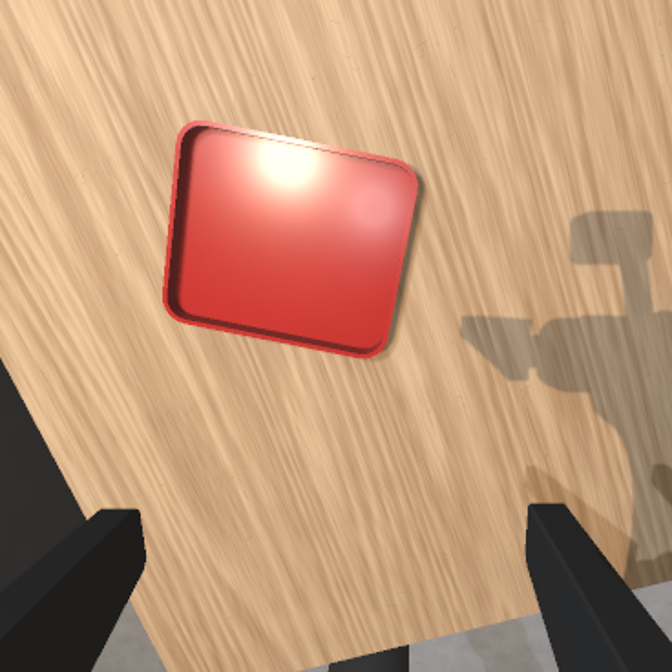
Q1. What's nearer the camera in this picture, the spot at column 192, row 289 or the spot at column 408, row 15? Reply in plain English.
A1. The spot at column 408, row 15 is closer to the camera.

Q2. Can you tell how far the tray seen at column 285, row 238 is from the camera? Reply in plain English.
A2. I'd say 371 millimetres.

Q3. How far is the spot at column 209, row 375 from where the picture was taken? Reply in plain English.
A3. That's 416 millimetres.

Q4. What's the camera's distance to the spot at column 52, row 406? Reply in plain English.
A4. The camera is 444 millimetres from the spot at column 52, row 406.

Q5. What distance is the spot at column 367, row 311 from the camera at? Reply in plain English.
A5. Estimated at 378 millimetres.

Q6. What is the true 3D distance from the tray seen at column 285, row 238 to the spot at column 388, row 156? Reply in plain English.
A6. I get 96 millimetres.

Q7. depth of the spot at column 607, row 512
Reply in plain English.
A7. Estimated at 401 millimetres.

